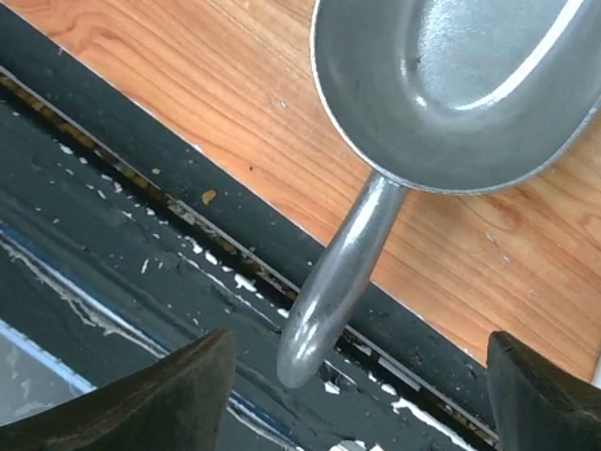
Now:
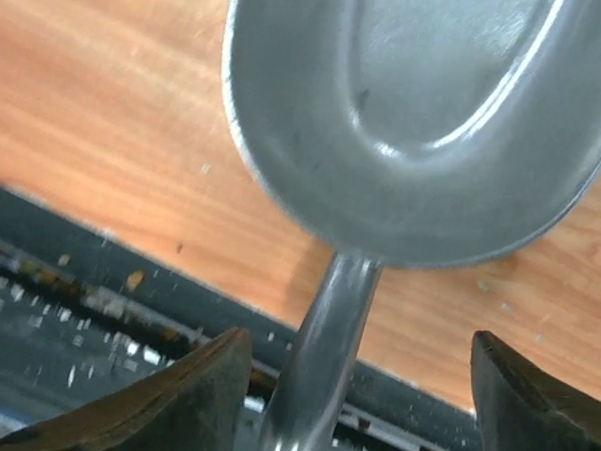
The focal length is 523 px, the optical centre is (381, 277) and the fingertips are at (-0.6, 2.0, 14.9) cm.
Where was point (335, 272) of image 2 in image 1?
[368, 192]
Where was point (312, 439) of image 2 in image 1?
[327, 326]
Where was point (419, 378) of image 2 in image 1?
[427, 313]
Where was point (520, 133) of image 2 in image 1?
[530, 104]
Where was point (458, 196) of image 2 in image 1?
[475, 148]
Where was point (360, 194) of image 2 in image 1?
[398, 134]
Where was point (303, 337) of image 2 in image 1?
[332, 246]
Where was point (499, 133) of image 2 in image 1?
[516, 103]
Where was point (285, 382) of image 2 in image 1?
[315, 278]
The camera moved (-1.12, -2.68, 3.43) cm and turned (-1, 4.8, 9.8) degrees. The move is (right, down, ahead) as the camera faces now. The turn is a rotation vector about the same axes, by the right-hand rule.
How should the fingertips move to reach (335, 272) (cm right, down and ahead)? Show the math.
Match in image 1: (368, 192)
Lens distortion: small
Corrected for the turn = (368, 192) rotated by (1, -4.8, -9.8) degrees = (309, 189)
Disparity in y = 189 − 272 = -83 px
Pixels from centre = 189 − 277 = -88 px
Depth = (focal length × move down − pixels from centre × move ahead) / disparity = (523 × (-2.68) − (-88) × 3.43) / (-83) = (-1401.64 − (-301.84)) / (-83) = -1099.8 / (-83) = 13.3 cm
Right of the camera = (x − centre x) × depth / focal length = (335 − 381) × 13.3 / 523 = -1.2 cm
Down from the camera = (y − centre y) × depth / focal length = (272 − 277) × 13.3 / 523 = -0.1 cm
Offset = (right, down, depth) − fingertips = (-1.2, -0.1, 13.3) − (-0.6, 2.0, 14.9) = (-0.6, -2.1, -1.6) cm
Is that point where the fingertips would close? no
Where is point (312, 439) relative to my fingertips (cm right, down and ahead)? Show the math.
Match in image 1: (327, 326)
Lens distortion: small
Corrected for the turn = (327, 326) rotated by (1, -4.8, -9.8) degrees = (291, 330)
Disparity in y = 330 − 439 = -109 px
Pixels from centre = 330 − 277 = 53 px
Depth = (focal length × move down − pixels from centre × move ahead) / disparity = (523 × (-2.68) − 53 × 3.43) / (-109) = (-1401.64 − 181.79) / (-109) = -1583.43 / (-109) = 14.5 cm
Right of the camera = (x − centre x) × depth / focal length = (312 − 381) × 14.5 / 523 = -1.9 cm
Down from the camera = (y − centre y) × depth / focal length = (439 − 277) × 14.5 / 523 = 4.5 cm
Offset = (right, down, depth) − fingertips = (-1.9, 4.5, 14.5) − (-0.6, 2.0, 14.9) = (-1.3, 2.5, -0.4) cm
Is that point where the fingertips would close? maybe
